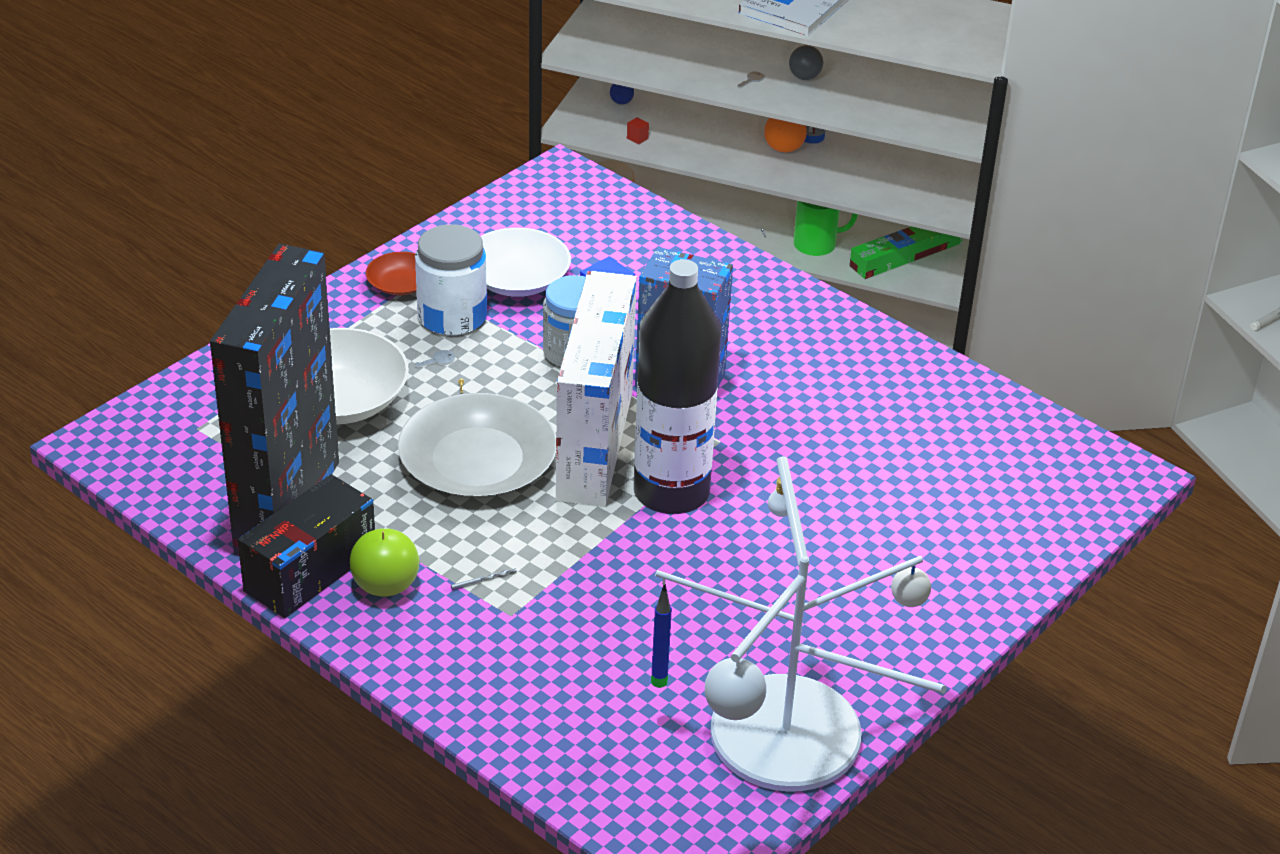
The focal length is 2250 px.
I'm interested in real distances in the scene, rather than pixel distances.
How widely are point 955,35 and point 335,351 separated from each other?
4.322ft

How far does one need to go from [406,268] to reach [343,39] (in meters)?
2.178

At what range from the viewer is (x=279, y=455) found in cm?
238.7

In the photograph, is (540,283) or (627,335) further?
(540,283)

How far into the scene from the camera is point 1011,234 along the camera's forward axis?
12.009 ft

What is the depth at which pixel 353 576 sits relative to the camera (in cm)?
240.2

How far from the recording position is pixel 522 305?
9.285 ft

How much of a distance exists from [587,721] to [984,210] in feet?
5.166

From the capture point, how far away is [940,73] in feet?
12.285

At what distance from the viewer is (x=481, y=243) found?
8.966ft

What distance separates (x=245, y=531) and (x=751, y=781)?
62.3 cm

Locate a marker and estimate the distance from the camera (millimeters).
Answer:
[661,640], 2215 millimeters

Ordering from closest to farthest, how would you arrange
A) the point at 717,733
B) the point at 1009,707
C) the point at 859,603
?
1. the point at 717,733
2. the point at 859,603
3. the point at 1009,707

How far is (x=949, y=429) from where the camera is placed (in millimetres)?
2670

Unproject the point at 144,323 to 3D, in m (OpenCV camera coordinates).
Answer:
(-0.909, -0.190, 4.123)

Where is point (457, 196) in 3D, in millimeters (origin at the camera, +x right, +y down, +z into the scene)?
(-363, -459, 4472)

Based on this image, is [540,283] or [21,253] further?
[21,253]

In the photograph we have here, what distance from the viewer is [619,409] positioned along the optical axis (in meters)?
2.571
